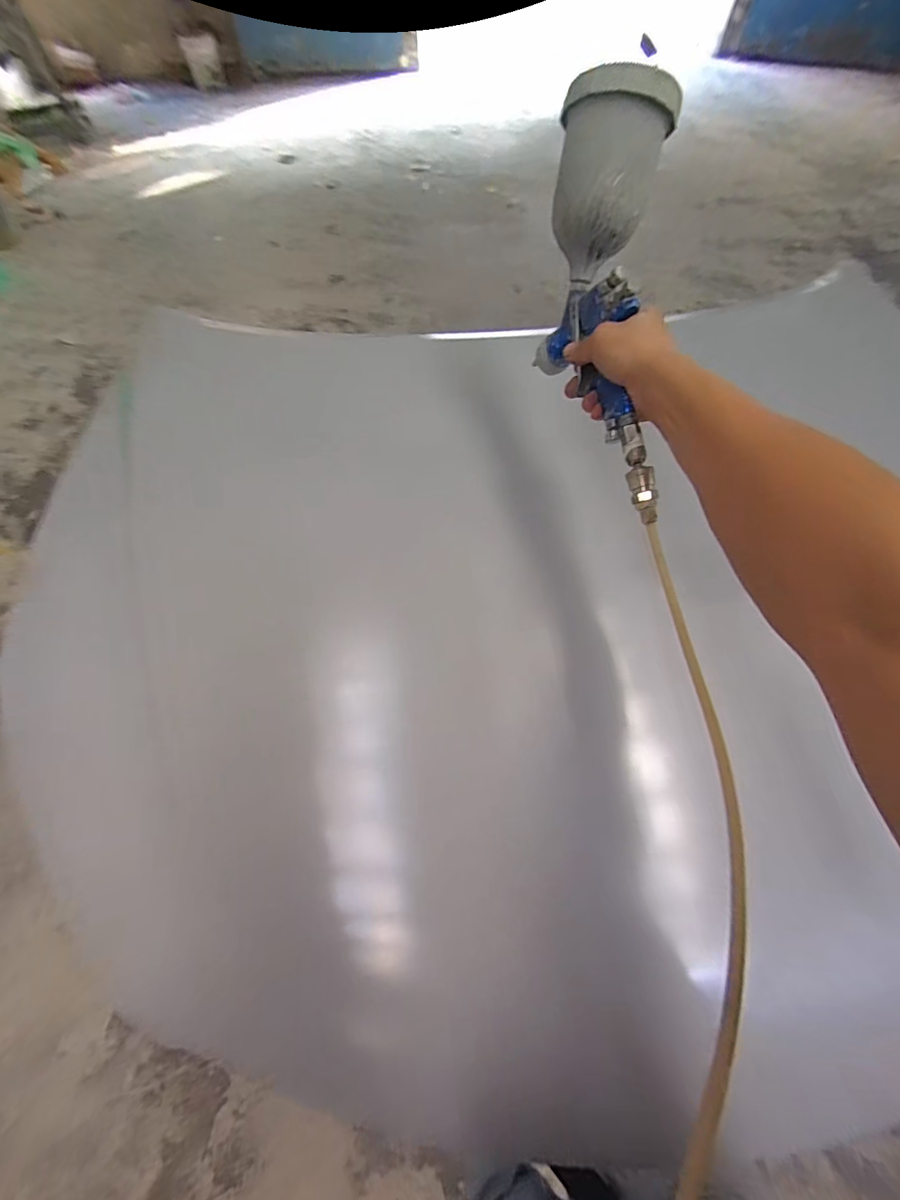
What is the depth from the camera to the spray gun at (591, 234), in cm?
43.4
